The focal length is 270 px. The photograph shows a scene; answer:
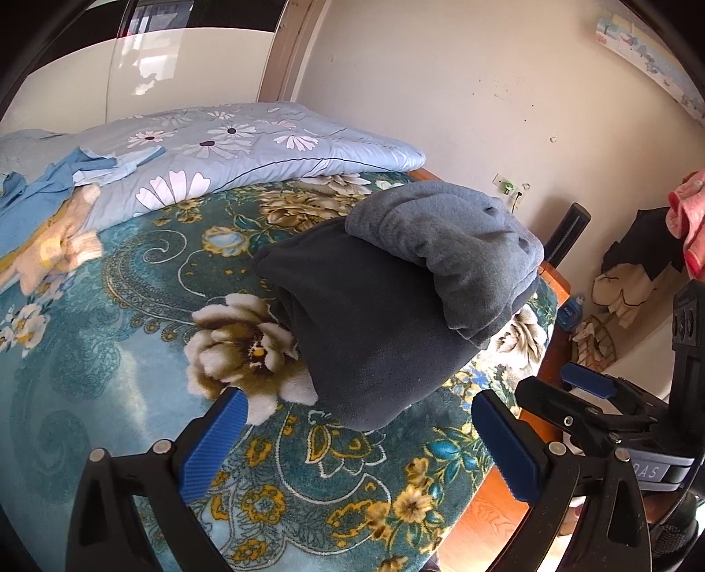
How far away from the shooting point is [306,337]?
0.759 ft

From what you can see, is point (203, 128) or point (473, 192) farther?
point (203, 128)

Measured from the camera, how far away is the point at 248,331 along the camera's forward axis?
0.286 m

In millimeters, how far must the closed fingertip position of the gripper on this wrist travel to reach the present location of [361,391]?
81

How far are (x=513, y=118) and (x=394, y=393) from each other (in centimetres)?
200.5

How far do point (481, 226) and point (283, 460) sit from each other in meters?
0.317

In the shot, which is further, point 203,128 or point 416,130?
point 416,130

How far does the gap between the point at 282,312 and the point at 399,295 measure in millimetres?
145

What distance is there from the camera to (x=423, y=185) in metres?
0.288

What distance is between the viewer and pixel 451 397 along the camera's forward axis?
12.18 inches

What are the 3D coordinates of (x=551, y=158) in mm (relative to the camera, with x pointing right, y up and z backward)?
(1263, 986, -1206)

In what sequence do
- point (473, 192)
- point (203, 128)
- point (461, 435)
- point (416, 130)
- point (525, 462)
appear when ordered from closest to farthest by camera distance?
point (525, 462) < point (461, 435) < point (473, 192) < point (203, 128) < point (416, 130)

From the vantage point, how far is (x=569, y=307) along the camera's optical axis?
140.7 centimetres

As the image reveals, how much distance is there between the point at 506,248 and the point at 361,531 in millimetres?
300

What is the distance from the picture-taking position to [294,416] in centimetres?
23.9

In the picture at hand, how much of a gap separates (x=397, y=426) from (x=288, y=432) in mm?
112

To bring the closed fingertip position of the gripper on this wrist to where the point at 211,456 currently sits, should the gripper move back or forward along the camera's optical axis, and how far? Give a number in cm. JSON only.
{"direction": "back", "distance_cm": 5.6}

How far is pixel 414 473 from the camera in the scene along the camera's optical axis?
0.234 meters

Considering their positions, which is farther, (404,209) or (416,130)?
(416,130)

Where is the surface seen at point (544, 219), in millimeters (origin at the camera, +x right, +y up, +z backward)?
(1253, 606, -1417)

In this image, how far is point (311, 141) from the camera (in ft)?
1.917

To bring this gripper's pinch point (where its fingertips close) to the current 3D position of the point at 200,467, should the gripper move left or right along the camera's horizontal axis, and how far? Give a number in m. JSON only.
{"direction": "left", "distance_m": 0.051}

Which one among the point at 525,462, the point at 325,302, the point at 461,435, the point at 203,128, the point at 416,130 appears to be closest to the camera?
the point at 525,462

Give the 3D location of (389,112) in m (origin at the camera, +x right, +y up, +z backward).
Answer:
(0.284, 1.709, -1.880)

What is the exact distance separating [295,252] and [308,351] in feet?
0.369

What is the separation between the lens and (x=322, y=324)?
0.227 metres

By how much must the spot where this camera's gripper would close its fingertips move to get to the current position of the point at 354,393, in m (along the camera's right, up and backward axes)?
(-0.002, -0.030, -0.074)
